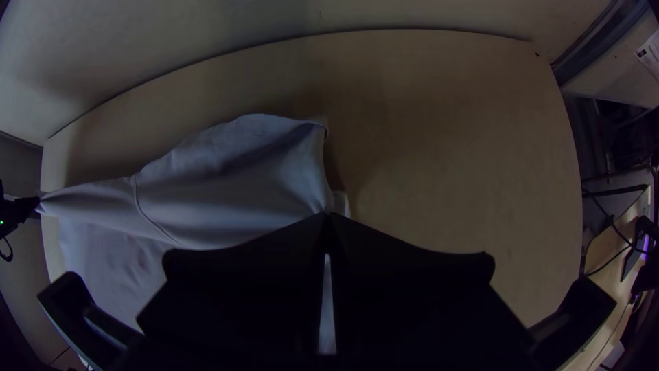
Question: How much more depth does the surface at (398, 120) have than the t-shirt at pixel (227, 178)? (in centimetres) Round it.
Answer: Looks like 3 cm.

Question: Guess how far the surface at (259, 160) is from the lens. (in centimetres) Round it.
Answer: Depth: 17 cm.

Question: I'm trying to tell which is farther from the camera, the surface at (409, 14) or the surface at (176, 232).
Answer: The surface at (409, 14) is more distant.

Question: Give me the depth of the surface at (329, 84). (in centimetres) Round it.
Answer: The camera is 21 cm from the surface at (329, 84).

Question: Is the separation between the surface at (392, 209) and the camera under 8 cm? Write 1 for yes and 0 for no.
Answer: 0

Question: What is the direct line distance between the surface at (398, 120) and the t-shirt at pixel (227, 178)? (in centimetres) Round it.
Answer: It's about 15 cm.

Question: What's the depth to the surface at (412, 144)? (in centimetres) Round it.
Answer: I'd estimate 19 cm.

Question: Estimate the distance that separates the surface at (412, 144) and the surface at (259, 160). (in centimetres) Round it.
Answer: Somewhere around 13 cm.

